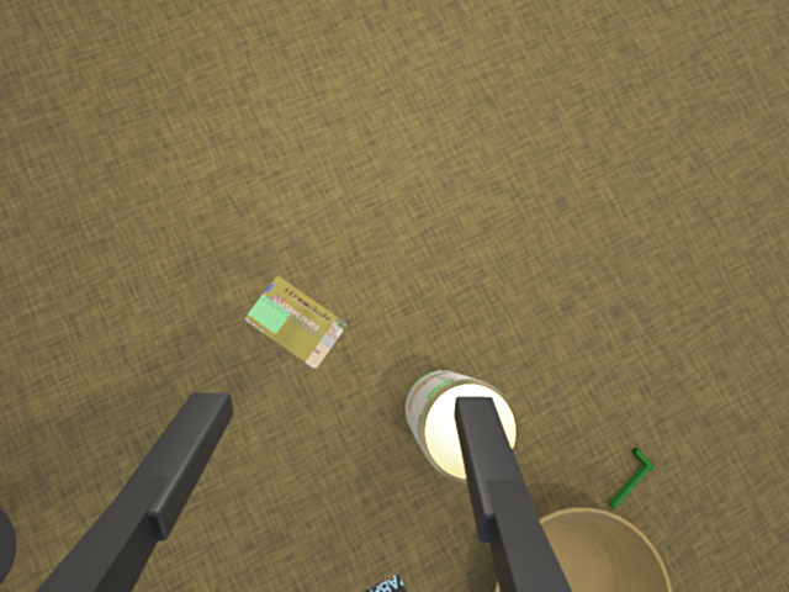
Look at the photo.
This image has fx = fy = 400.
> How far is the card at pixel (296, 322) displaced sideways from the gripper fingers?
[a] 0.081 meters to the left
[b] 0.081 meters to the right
a
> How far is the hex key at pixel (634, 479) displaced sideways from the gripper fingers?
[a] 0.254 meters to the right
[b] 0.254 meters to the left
a
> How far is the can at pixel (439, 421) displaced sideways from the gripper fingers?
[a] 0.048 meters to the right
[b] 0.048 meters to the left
a
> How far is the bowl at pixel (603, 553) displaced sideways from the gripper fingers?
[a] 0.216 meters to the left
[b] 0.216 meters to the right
b
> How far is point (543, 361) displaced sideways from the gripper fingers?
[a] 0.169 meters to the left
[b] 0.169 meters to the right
b
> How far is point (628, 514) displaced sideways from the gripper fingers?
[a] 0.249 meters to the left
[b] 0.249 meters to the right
b
